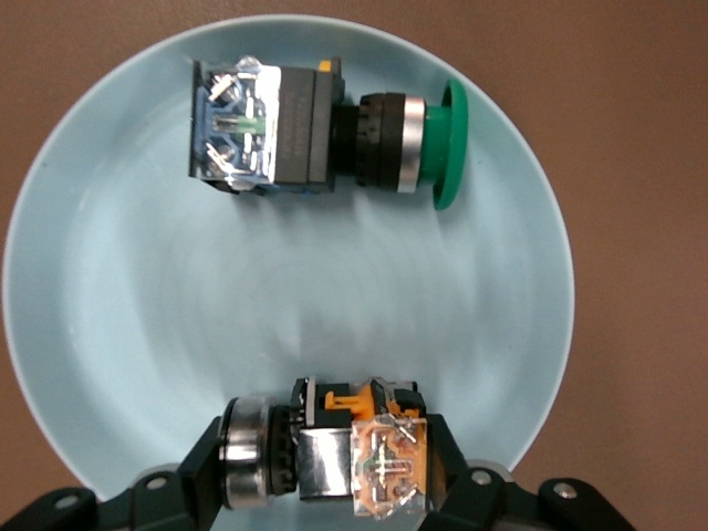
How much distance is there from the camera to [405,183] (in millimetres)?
128

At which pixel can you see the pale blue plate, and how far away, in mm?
(133, 333), 156 mm

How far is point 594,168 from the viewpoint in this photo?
6.01 inches

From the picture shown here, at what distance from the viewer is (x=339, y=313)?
0.157 m

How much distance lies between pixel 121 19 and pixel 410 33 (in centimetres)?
9.9

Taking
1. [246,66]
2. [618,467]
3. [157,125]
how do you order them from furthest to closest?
[618,467] > [157,125] > [246,66]

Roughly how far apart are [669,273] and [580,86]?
3.01 inches

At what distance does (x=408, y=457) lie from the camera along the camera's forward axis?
0.127 metres

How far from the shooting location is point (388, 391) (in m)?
0.143

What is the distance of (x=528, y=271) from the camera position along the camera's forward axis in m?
0.149

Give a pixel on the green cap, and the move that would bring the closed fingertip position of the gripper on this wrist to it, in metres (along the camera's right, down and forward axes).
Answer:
(451, 144), offset (0.037, -0.098, -0.044)

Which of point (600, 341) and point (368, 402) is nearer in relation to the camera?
point (368, 402)

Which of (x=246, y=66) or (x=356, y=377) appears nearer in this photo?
(x=246, y=66)

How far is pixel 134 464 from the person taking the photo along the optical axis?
0.156 m

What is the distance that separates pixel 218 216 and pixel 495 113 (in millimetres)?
98

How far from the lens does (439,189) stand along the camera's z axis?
0.427 ft

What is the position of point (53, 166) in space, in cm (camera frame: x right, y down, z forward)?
(-9.5, -3.3, 13.3)

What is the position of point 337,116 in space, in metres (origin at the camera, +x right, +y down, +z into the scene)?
(-0.006, -0.044, 0.123)

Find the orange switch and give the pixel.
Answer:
(352, 403)

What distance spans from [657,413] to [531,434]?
61mm
